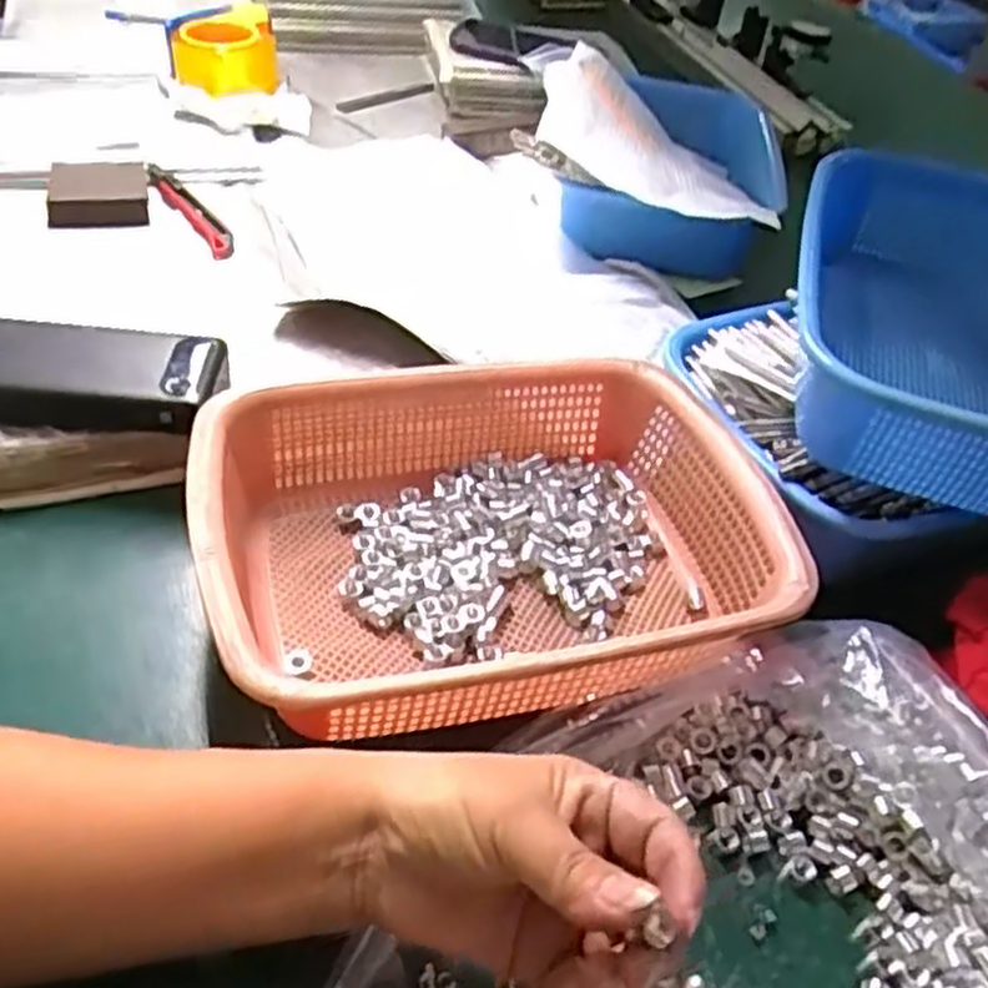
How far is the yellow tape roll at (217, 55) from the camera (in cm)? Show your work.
Edge pixels: (169, 48), (277, 48)
True size ≈ 11.3 cm
Size in the image = 277 − 169 = 108 px
Focal length ≈ 910 px
Distance from the camera = focal length × true size ÷ size in the image = 910 × 11.3 ÷ 108 = 95.2 cm
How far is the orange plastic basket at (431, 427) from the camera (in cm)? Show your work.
Edge pixels: (197, 588), (795, 521)
True size ≈ 31.8 cm
Size in the image = √((795 − 197)² + (588 − 521)²) = 602 px
Distance from the camera = focal length × true size ÷ size in the image = 910 × 31.8 ÷ 602 = 48.1 cm
